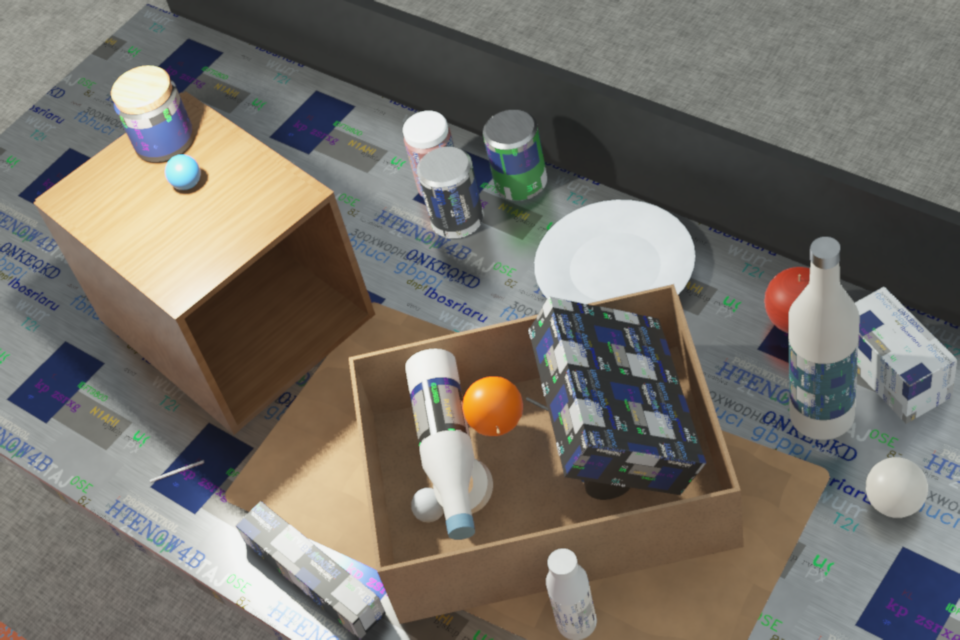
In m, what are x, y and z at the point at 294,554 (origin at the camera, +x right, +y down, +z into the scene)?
(-0.215, 0.272, 1.771)

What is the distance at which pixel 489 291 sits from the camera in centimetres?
202.6

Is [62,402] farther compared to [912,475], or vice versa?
[62,402]

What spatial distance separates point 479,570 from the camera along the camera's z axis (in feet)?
5.502

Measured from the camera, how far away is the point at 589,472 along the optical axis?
1645mm

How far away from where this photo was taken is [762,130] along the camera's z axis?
322.7cm

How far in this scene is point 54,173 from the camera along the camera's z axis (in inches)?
91.00

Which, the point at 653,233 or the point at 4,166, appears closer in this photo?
the point at 653,233

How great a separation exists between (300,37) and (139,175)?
0.569 metres

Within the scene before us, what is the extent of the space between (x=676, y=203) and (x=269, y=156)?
1.892 ft

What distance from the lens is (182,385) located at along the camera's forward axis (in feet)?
6.499

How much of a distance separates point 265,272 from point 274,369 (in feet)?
0.565

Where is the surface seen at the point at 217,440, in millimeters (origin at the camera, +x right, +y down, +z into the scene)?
(-334, 153, 1945)

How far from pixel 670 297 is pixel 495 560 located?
0.398m

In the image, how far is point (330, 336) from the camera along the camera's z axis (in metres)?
2.008

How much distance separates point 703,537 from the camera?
1.698 meters

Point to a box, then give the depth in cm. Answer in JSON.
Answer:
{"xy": [902, 357], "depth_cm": 176.2}

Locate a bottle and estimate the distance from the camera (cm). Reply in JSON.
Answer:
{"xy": [443, 434], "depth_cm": 173.3}

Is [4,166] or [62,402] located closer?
[62,402]
